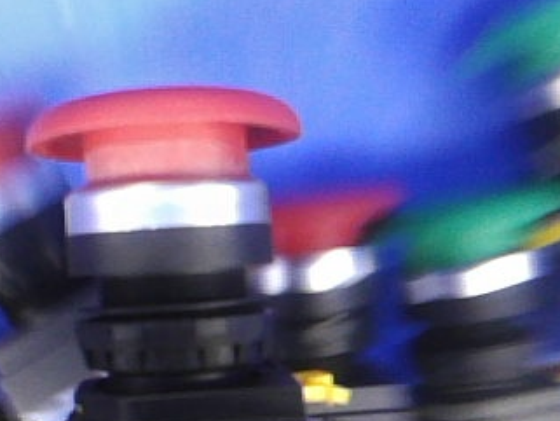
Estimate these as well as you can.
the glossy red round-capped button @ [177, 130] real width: 1.1 cm
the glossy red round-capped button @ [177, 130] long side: 3.6 cm
